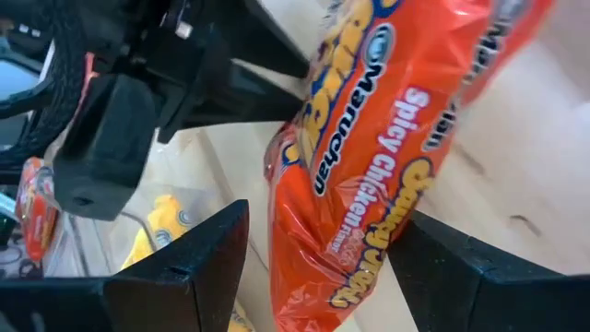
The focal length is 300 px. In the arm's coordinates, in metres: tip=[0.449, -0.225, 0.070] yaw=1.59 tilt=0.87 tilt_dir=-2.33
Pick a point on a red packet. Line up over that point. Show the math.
Red packet: pixel (387, 147)
Where the gripper would land: (321, 215)
Gap right in the image ≈ 0.033 m
Gap up in the image ≈ 0.016 m
Image right, in the arm's axes = (cos(yaw), sin(yaw)) = (cos(1.59), sin(1.59)) = (-0.019, 1.000)
Image up, in the arm's axes = (-sin(yaw), cos(yaw)) = (-1.000, -0.019)
Move = gap right · image right + gap up · image up = 0.033 · (-0.019, 1.000) + 0.016 · (-1.000, -0.019) = (-0.017, 0.033) m
Goal = tip + move = (0.449, -0.225) + (-0.017, 0.033) = (0.432, -0.192) m
Distance to move = √((-0.017)² + 0.033²) = 0.037 m
Lined up before the move (within 0.02 m)? 0.037 ≥ 0.02, so no
